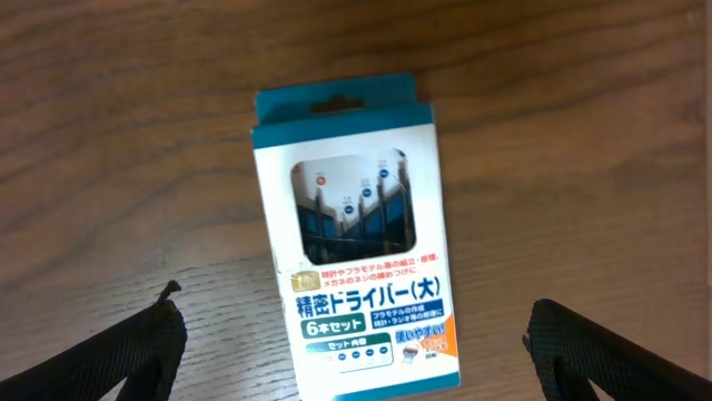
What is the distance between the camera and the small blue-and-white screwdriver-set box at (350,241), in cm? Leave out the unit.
16.1
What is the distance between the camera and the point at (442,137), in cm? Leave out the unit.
17.3
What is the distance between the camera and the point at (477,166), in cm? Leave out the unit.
17.6
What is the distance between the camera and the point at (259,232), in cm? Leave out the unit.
17.3
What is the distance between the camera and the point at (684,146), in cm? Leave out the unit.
18.1
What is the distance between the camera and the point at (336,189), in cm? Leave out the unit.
16.6
